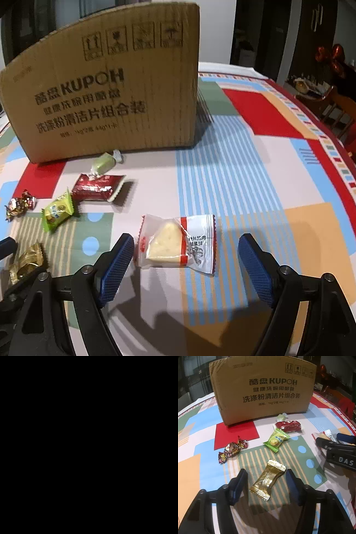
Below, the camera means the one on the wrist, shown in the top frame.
Work out how far the white packet seen at column 177, row 240 is from the camera's viewpoint. Give it in centimeters. Format: JSON
Answer:
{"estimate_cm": 11.4}
Range to point column 140, row 271 in centimeters? Format: JSON
Answer:
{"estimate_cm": 10.9}
What is the distance between the camera and point column 315, row 158 in centimeters? Format: JSON
Answer:
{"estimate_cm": 18.6}
Work out how far point column 210, row 108 is from the camera's viewpoint. Give it in centimeters. Format: JSON
Answer:
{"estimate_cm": 25.9}
Along the viewing direction, how far away is point column 286, row 67 in centimeters? Format: JSON
Answer:
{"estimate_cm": 161.7}
point column 279, row 148 further than 10 centimetres from cam
Format: JSON
Answer:
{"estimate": true}
